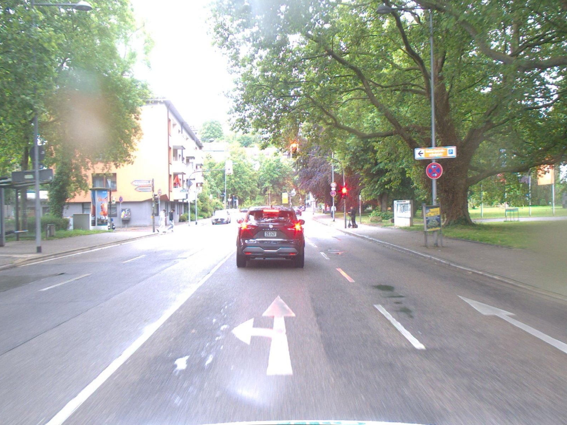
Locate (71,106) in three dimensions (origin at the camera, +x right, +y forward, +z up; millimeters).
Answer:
(-10532, 28508, 5029)

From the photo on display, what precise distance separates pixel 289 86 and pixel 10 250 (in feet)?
64.4

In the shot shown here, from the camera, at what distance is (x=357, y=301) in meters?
9.69

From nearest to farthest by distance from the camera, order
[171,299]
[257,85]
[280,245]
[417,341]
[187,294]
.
[417,341]
[171,299]
[187,294]
[280,245]
[257,85]

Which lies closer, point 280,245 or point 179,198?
point 280,245

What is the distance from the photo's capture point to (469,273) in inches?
550

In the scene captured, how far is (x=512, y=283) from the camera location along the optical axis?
1208cm

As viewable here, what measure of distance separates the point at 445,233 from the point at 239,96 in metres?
12.9

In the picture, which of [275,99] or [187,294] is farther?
[275,99]

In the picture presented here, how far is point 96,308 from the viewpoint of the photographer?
30.1 ft

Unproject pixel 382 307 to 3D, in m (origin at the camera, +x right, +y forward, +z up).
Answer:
(1.57, 9.07, -1.44)

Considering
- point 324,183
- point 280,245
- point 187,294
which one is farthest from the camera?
point 324,183

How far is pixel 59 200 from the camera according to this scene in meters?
39.3

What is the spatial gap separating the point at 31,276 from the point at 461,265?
11235 millimetres

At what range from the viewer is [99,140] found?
1279 inches

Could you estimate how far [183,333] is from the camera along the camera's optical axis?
23.6ft

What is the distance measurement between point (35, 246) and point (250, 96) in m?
13.8

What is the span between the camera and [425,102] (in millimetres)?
35693

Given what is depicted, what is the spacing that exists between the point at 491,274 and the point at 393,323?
6379mm

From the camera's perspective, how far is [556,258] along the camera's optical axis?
15.5m

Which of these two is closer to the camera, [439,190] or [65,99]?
[65,99]

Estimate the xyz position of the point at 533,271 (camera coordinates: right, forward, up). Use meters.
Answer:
(5.84, 13.30, -1.31)

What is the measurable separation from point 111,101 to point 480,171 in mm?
22406
